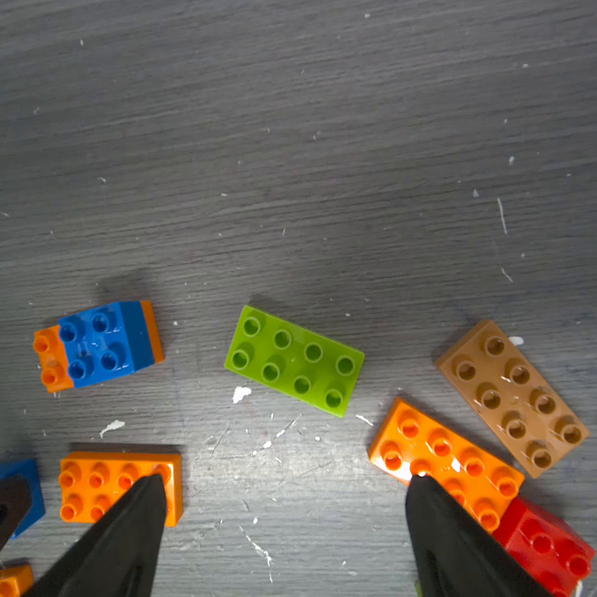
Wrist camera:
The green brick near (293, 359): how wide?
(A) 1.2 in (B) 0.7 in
(A)
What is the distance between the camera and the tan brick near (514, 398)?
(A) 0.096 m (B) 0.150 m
(B)
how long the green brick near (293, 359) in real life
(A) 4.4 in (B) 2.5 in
(B)
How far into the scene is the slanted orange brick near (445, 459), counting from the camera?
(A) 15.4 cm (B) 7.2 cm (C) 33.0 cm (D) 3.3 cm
(A)
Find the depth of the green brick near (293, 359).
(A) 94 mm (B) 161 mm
(B)
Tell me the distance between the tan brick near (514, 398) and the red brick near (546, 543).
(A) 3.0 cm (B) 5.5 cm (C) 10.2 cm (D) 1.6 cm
(B)
